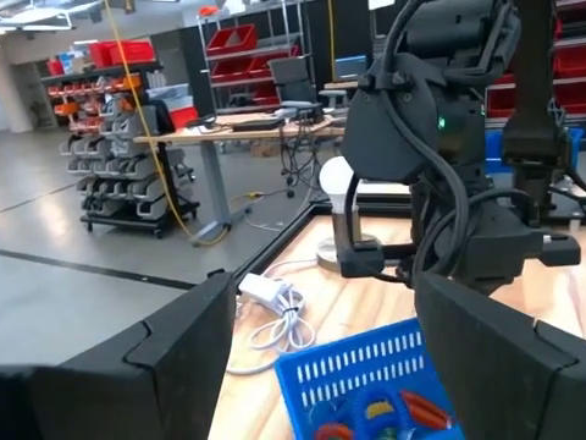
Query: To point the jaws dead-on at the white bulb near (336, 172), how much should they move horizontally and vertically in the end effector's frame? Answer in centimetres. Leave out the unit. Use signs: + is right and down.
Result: 4.7, 6.3
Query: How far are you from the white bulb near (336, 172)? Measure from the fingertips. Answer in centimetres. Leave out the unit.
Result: 43.9
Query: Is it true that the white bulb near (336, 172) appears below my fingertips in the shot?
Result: no
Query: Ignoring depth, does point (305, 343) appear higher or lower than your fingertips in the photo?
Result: lower
